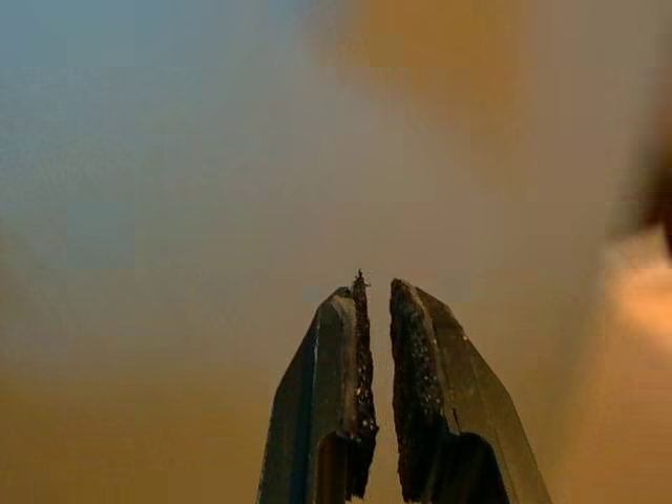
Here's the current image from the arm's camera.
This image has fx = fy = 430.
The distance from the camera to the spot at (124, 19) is 147 mm.
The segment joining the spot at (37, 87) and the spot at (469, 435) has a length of 176 mm.
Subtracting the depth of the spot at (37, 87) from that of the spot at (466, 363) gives -75 mm.
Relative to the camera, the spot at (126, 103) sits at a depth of 159 mm.
